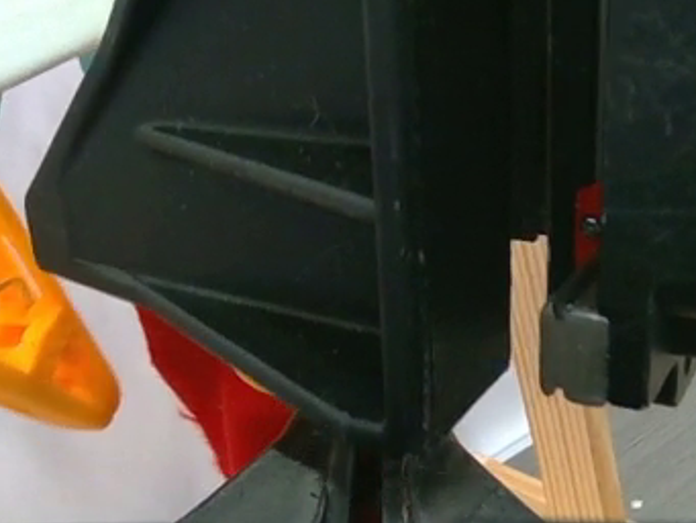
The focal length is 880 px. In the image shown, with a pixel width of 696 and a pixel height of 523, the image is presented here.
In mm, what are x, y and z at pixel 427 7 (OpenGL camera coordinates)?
(6, 20, -69)

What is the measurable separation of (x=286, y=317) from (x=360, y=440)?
0.068 ft

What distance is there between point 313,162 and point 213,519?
0.036 meters

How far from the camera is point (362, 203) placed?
8.3 centimetres

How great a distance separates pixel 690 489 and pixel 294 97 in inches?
23.26

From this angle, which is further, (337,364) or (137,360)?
(137,360)

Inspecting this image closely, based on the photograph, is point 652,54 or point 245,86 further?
point 245,86

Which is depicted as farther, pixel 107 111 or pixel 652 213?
pixel 107 111

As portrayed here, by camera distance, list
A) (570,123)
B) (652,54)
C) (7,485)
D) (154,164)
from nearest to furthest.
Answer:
1. (652,54)
2. (570,123)
3. (154,164)
4. (7,485)

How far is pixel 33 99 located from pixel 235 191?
424 millimetres

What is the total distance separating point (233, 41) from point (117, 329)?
1.553 feet

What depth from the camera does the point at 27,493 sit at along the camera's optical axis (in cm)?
54.6

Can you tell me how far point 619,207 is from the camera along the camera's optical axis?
2.66 inches

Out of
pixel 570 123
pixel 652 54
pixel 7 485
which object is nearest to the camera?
pixel 652 54

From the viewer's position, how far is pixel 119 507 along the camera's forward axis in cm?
57.7

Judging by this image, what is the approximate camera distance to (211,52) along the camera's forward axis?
9.7 centimetres

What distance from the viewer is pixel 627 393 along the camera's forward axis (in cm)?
7.4

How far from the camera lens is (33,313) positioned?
0.162m

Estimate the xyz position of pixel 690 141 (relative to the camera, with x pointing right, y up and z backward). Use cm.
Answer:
(2.4, 0.9, -6.2)

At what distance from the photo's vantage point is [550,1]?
0.079 meters

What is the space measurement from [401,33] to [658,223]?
0.025m

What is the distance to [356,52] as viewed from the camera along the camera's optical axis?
8.6 cm

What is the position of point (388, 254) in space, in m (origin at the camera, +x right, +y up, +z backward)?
(0.004, 0.001, -0.077)
